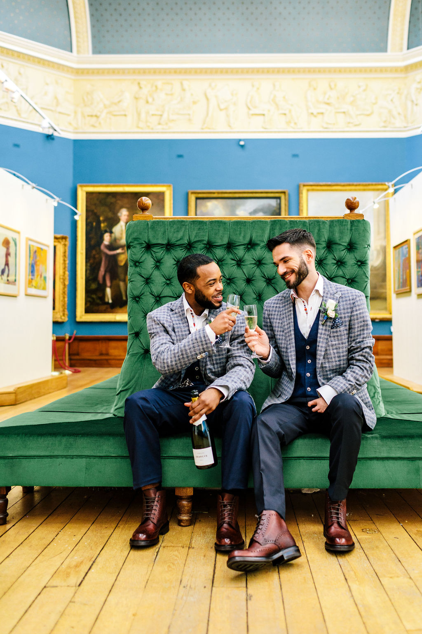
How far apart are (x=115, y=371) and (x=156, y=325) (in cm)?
629

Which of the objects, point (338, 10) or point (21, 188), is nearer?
point (21, 188)

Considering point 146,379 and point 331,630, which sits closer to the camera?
point 331,630

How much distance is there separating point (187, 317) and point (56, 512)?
3.96ft

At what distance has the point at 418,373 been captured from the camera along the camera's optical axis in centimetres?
551

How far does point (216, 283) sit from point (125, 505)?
1.28 m

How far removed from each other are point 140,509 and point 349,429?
1196mm

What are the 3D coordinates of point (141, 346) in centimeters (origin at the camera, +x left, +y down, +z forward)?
(42, 18, 285)

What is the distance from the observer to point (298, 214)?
28.3 ft

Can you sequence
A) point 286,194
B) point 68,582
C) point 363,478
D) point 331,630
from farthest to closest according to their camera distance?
point 286,194 → point 363,478 → point 68,582 → point 331,630

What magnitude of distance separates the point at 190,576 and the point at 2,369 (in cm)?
457

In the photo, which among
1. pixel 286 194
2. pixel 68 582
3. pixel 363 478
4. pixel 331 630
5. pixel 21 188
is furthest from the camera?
pixel 286 194

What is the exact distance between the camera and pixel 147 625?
145cm

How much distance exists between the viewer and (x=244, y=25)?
344 inches

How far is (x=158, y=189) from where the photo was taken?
8.66 m

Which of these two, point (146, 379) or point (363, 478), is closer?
point (363, 478)

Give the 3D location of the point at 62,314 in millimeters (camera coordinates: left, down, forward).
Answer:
(2720, -49, 8648)

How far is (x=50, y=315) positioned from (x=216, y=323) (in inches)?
206

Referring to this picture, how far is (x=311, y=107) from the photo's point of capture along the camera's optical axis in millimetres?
8688

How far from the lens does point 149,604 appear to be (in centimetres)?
158

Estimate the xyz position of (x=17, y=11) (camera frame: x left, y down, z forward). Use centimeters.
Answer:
(338, -534, 827)

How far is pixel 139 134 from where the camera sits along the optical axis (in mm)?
8758

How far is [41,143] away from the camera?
8398mm
